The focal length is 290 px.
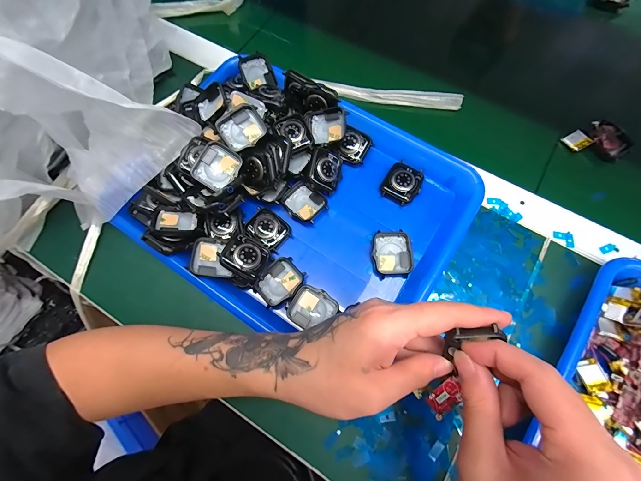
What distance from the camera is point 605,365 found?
0.253m

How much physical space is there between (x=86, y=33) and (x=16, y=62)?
3.25 inches

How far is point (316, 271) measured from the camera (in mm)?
295

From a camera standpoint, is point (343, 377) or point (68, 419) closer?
point (343, 377)

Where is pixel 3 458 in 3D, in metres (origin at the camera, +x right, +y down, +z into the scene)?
(-0.205, 0.141, 0.186)

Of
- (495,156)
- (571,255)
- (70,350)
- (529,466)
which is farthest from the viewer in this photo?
(495,156)

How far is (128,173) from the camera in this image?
268mm

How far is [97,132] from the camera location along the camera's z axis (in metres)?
0.294

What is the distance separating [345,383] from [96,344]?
0.211m

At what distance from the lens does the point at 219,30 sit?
45.1 cm

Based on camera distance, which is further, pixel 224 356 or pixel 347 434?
pixel 347 434

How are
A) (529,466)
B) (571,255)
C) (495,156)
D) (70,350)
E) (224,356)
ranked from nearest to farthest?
1. (529,466)
2. (224,356)
3. (70,350)
4. (571,255)
5. (495,156)

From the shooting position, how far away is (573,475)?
121 millimetres

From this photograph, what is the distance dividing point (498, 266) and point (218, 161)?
0.978 ft

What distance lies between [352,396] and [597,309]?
0.241 m

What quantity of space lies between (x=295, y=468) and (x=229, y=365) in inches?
6.16

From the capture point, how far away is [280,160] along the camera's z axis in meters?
0.292

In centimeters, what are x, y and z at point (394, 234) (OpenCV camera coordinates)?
(7.5, -0.6, 29.4)

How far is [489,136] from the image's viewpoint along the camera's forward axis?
3.302ft

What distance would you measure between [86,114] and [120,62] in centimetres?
8.5

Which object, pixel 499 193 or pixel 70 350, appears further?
pixel 499 193

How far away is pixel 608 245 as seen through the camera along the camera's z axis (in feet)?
0.958

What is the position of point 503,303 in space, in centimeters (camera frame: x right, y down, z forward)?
(17.8, 6.1, 28.0)
